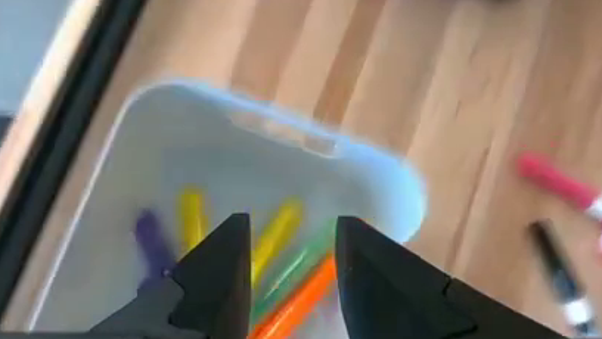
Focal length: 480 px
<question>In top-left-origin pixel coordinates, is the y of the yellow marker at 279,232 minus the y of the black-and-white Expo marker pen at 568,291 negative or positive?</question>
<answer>negative</answer>
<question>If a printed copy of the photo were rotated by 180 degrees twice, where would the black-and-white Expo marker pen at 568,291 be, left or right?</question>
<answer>right</answer>
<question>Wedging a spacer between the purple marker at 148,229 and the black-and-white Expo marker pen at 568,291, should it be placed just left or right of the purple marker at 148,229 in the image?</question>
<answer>right</answer>
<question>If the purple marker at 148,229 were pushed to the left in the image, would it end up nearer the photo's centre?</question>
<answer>no</answer>
